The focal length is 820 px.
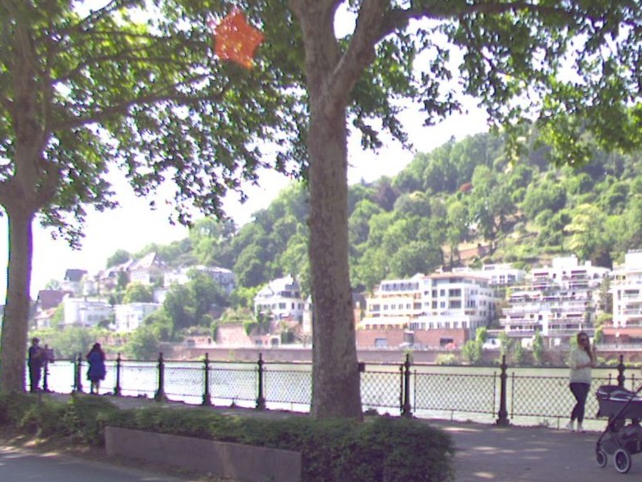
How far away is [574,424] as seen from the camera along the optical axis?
13.2m

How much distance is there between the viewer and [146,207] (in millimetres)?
28676

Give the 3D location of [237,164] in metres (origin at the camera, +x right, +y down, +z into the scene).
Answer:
(-2.40, -2.20, 25.84)

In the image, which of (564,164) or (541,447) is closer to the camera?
(541,447)

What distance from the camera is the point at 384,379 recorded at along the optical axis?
17.1m

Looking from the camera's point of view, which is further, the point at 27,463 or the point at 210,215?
the point at 210,215

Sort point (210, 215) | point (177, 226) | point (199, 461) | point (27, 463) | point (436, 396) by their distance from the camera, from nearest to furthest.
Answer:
point (199, 461), point (27, 463), point (436, 396), point (177, 226), point (210, 215)

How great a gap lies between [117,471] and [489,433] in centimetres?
599

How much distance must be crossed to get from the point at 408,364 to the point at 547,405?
3.51 m

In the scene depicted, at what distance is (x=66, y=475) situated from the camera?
10531 millimetres

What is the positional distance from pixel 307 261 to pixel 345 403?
2041mm

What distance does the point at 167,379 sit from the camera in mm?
22433

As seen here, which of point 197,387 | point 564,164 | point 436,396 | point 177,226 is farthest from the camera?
point 177,226

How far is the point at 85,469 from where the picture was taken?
10914mm

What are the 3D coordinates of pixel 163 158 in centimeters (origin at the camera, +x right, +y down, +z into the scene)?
(-450, -229, 2548)

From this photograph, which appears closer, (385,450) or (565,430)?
(385,450)

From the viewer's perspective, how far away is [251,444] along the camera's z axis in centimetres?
937

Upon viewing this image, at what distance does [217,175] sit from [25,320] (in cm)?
705

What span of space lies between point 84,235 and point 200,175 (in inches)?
422

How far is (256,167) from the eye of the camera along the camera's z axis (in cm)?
2347

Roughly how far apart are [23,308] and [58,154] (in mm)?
7777

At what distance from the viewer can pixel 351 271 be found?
11902mm

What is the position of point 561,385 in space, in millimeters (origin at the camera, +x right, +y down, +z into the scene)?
(4243, 2451, 13916)
